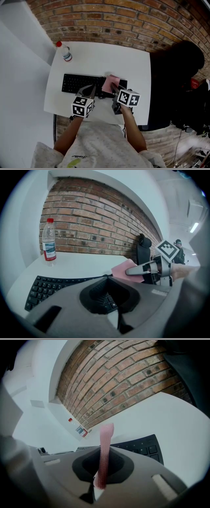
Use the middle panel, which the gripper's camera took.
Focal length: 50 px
> the depth at the spot at (86, 223)? Answer in millimeters. No need to be exact. Digits only.
348
> Could you estimate how far the cloth at (122, 269) is from the camera? Answer in millimeters. No need to be exact. Digits only.
188
> How far is the spot at (80, 266) from me, looking through this camera? Answer in millimeters. No need to be exact. Digits only.
256
> How far is the spot at (103, 266) located from the cloth at (122, 269)? Answer in millimeters. No need to be exact. Digits only.
149
> Tell me which of the spot at (98, 253) and the spot at (114, 275) is more distant from the lens.
spot at (98, 253)
